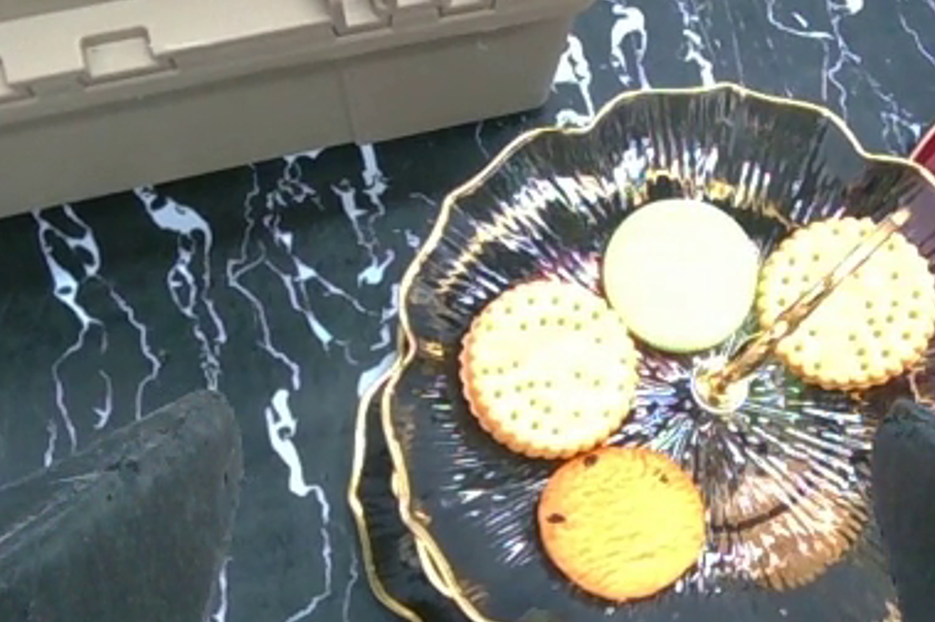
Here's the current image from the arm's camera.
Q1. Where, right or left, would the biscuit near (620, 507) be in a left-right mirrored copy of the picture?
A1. left

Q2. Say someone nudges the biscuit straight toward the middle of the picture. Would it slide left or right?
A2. left

